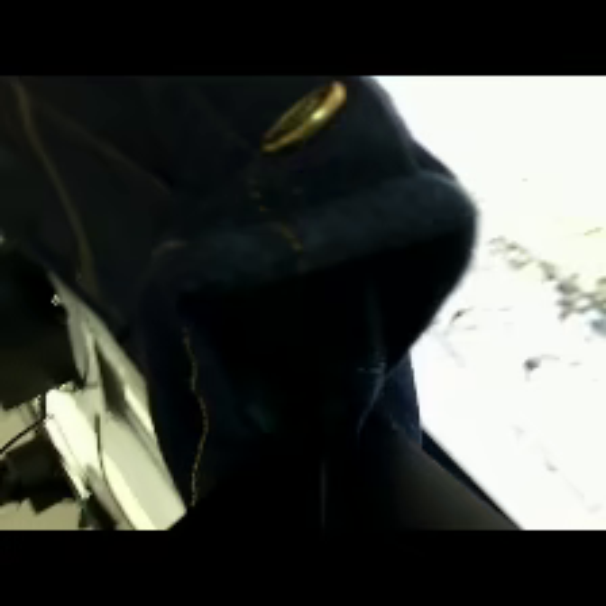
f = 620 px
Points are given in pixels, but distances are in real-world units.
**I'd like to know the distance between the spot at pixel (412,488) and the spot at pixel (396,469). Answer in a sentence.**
Measured point to point, the spot at pixel (412,488) and the spot at pixel (396,469) are 7 mm apart.

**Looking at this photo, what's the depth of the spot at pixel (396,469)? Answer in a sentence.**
From the lens, the spot at pixel (396,469) is about 118 mm away.

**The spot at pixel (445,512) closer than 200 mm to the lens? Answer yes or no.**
Yes.

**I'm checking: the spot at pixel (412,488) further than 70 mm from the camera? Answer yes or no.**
Yes.

